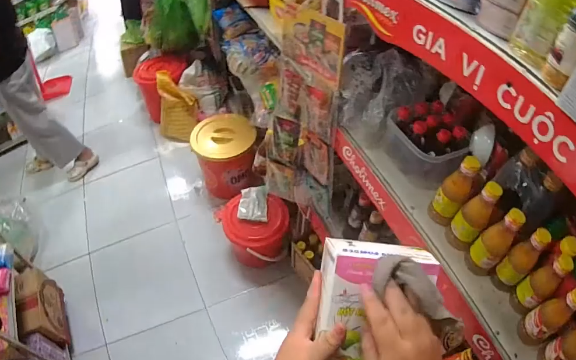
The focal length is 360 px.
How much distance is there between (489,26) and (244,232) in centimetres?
121.1

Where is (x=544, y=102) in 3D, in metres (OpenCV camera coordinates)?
(0.278, -0.096, 0.317)

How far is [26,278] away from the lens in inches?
45.16

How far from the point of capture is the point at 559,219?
0.51m

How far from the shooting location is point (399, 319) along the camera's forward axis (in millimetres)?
291

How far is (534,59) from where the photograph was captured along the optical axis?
0.36 meters

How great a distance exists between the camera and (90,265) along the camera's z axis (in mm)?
1585

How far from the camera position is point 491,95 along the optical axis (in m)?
0.39

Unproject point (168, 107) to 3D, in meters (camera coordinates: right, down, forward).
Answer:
(-0.735, -0.456, 2.097)

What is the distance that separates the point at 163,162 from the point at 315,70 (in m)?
1.54

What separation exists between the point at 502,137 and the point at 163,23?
7.259 ft

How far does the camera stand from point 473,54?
39.9 centimetres

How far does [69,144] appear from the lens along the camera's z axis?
1988mm

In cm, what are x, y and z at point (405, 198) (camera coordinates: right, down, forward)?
(23.2, 3.5, 68.6)

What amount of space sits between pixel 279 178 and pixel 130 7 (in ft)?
8.87

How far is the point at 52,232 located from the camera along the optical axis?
1.71 m
